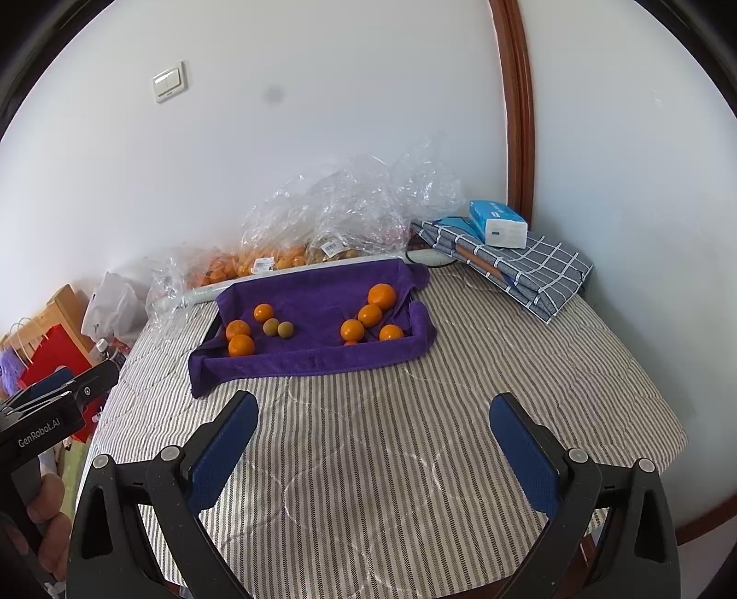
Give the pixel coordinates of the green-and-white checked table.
Not in this picture.

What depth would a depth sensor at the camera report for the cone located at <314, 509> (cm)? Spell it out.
Cone not found.

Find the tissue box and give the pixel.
<497, 225>

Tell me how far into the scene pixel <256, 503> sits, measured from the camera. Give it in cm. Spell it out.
Twenty-two centimetres.

